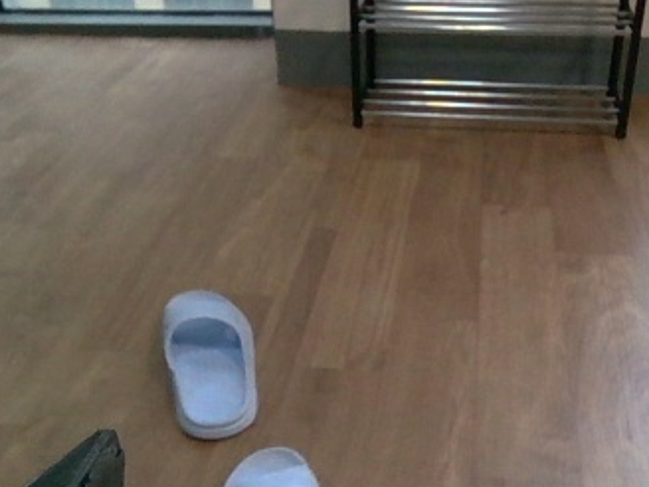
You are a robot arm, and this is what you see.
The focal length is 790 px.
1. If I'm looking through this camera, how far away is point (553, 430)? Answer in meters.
about 0.776 m
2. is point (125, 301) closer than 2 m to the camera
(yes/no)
yes
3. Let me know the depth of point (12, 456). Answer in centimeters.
about 80.1 cm
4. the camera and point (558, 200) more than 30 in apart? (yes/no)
yes
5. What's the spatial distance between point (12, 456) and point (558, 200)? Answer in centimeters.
about 84.3 cm
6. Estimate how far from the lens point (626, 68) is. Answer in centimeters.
about 138.9 cm
